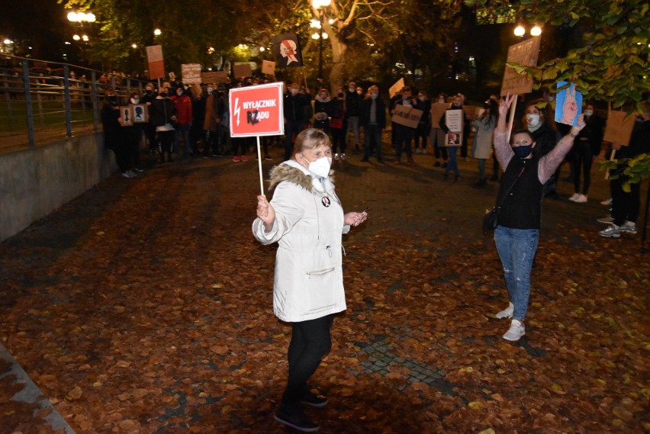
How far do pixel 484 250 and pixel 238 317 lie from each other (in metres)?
4.34

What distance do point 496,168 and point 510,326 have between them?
29.3ft

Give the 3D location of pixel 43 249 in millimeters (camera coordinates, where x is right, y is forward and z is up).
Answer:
(-4025, 8531, -470)

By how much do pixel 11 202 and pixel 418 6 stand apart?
22297 mm

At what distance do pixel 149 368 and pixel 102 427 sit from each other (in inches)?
36.5

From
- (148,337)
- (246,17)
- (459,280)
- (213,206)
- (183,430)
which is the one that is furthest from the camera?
(246,17)

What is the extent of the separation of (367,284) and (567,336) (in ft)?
8.03

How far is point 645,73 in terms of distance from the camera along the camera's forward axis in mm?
4688

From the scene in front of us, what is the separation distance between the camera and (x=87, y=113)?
1566cm

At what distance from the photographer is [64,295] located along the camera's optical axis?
686 centimetres

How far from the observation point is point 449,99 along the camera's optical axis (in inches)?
899

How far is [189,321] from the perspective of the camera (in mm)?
6320

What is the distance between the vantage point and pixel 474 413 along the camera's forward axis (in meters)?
4.72

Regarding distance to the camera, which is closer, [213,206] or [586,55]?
[586,55]

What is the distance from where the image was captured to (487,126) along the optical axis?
13.4 meters

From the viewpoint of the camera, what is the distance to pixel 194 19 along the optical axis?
29.8m

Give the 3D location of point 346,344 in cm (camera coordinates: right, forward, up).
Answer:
(22, 592, -127)

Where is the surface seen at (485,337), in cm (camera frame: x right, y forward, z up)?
(165, 614, -124)

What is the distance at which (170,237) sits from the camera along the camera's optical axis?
9461 millimetres

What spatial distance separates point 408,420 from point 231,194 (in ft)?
29.9

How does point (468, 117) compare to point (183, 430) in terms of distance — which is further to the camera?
point (468, 117)

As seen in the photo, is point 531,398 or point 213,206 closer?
point 531,398

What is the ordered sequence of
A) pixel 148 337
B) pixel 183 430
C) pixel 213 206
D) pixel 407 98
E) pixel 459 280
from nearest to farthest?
pixel 183 430
pixel 148 337
pixel 459 280
pixel 213 206
pixel 407 98
